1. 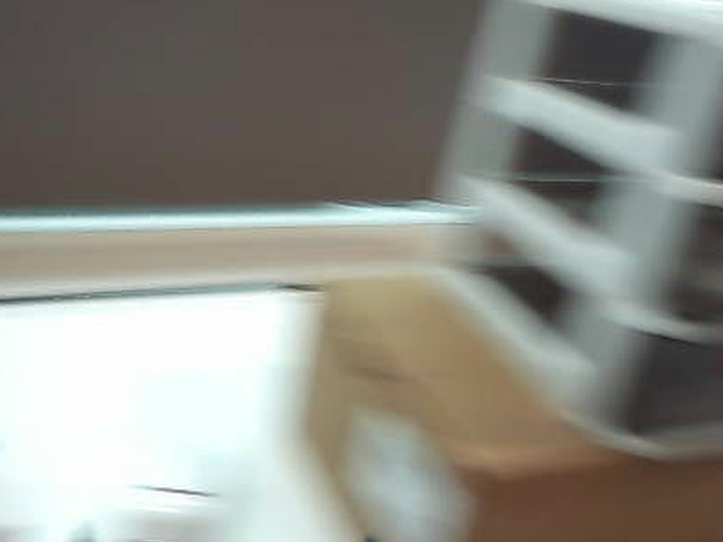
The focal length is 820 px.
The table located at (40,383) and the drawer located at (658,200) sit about 350 millimeters from each other.
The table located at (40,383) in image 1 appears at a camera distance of 470 millimeters.
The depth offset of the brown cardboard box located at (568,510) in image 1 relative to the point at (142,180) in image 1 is -333 millimeters.
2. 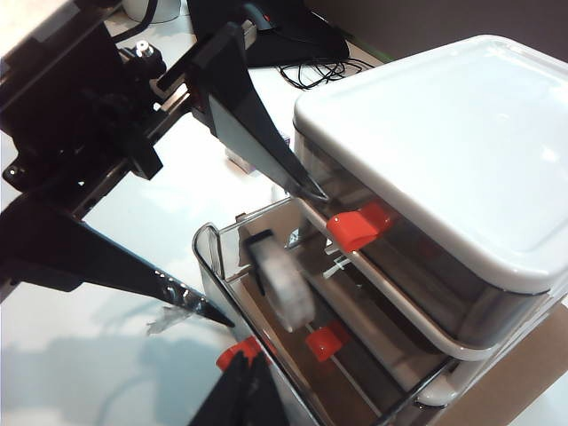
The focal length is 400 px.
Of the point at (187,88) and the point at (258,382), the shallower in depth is the point at (258,382).
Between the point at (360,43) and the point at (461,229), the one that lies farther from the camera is the point at (360,43).
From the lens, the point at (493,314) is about 141 millimeters away.
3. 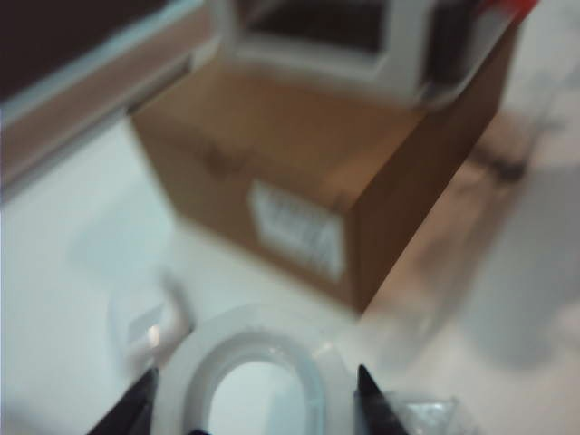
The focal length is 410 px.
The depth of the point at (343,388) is 110 millimeters.
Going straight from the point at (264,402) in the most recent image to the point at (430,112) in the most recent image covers 171 millimeters.
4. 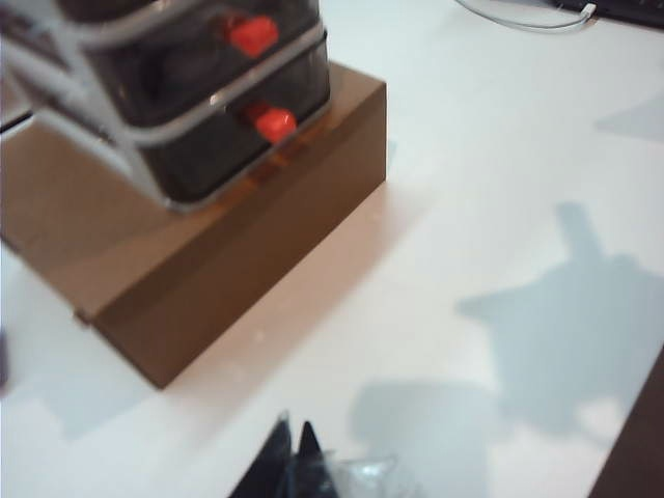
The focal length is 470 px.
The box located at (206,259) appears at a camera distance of 263 millimeters.
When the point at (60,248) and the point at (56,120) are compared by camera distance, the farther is the point at (56,120).
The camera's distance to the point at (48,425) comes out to 288 millimeters.
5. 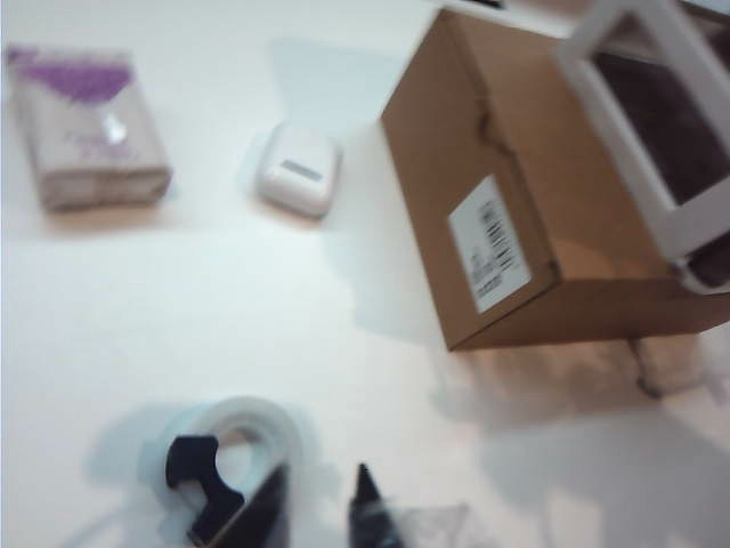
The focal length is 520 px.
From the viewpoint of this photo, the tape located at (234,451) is 222 millimeters away.
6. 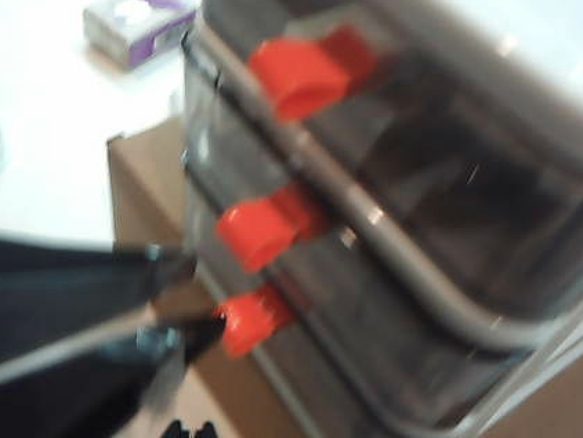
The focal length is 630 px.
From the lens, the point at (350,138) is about 143 millimeters away.
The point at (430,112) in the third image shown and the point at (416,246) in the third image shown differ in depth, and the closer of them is the point at (430,112) in the third image shown.
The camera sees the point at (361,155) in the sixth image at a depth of 142 millimeters.
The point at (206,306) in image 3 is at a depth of 255 millimeters.
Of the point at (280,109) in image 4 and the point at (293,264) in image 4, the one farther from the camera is the point at (293,264) in image 4.
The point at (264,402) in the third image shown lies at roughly 214 millimeters from the camera.
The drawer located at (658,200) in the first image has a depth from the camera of 299 millimeters.
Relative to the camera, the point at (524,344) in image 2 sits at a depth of 275 millimeters.
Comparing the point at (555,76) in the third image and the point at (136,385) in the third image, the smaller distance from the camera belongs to the point at (136,385) in the third image.
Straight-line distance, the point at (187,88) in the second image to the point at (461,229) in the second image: 136 millimeters.
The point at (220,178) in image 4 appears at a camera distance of 258 millimeters.
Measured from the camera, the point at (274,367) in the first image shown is 519 millimeters away.
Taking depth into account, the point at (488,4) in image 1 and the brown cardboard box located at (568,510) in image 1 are 499 millimeters apart.
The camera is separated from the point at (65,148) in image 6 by 406 millimeters.
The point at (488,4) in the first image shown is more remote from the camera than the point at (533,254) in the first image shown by 327 millimeters.
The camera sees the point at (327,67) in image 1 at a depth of 677 millimeters.
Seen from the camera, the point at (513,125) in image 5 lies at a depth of 259 millimeters.
